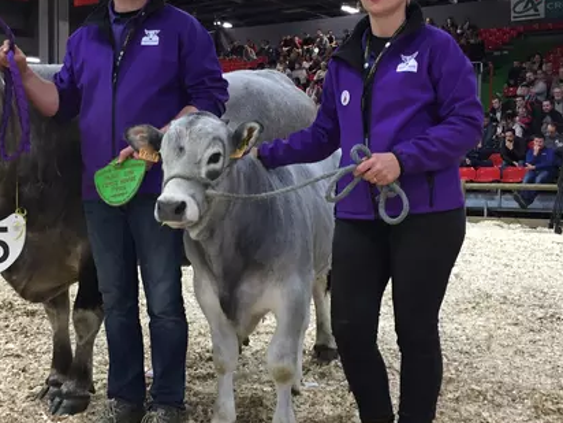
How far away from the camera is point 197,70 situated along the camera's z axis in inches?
109

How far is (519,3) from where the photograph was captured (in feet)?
83.6

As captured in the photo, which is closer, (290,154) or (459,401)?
(290,154)

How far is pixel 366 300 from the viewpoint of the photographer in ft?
8.44

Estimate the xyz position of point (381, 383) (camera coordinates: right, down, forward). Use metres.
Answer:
(0.34, 0.60, 2.67)

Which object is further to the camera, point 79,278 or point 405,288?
point 79,278

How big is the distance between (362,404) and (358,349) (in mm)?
214

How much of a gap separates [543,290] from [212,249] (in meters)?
4.40

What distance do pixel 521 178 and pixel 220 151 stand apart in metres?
11.8

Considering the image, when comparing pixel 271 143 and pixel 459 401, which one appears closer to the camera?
pixel 271 143

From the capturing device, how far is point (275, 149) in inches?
110

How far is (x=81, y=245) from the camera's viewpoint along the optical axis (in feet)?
10.2

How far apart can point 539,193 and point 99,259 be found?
10991 millimetres

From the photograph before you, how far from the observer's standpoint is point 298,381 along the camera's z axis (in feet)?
11.6

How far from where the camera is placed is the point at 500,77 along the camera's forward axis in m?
24.0

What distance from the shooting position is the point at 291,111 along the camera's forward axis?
4.04 meters

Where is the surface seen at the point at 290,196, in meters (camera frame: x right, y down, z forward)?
(0.03, -0.06, 3.01)

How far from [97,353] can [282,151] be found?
2016 millimetres

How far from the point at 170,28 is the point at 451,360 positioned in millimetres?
2451

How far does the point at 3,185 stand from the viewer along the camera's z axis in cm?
293

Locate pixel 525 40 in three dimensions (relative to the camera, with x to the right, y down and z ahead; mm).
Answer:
(8116, -5746, 25541)
